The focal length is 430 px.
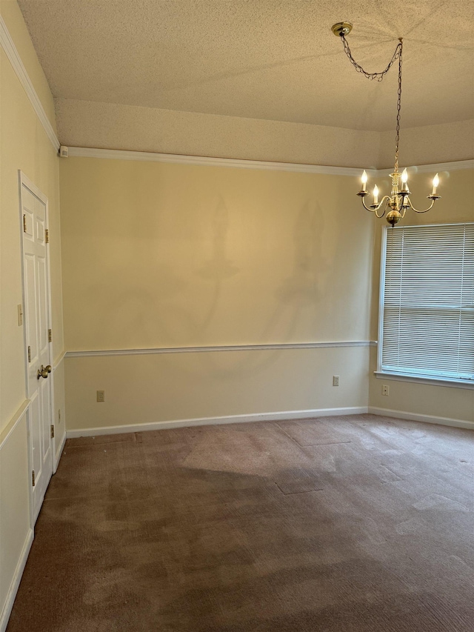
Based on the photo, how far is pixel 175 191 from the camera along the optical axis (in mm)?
4141

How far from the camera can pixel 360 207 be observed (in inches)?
185

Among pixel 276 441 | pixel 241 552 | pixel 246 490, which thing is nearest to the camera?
pixel 241 552

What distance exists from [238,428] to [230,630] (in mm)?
2507

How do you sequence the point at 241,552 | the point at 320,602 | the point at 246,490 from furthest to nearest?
1. the point at 246,490
2. the point at 241,552
3. the point at 320,602

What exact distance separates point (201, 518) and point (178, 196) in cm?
284

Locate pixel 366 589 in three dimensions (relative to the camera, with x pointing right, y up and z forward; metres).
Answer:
(0.64, -1.35, 2.12)

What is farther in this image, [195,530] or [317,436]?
[317,436]

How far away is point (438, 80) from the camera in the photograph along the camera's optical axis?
11.1 ft

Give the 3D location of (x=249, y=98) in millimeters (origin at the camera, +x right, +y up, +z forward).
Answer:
(107, 1900, 3738)

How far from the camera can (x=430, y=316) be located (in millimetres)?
4520

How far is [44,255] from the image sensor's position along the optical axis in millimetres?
3100

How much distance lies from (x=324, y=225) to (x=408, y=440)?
2.32m

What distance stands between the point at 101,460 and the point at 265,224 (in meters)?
2.71

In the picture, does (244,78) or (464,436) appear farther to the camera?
(464,436)

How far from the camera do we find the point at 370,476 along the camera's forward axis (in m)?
3.35

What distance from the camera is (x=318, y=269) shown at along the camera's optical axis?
462 centimetres

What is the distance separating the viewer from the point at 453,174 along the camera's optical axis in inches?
170

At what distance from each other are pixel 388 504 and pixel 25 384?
8.04 ft

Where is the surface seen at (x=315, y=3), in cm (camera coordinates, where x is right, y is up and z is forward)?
(44, 174, 239)

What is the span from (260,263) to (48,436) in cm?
252

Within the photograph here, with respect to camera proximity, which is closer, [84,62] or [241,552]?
[241,552]

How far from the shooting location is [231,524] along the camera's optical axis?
8.75 ft
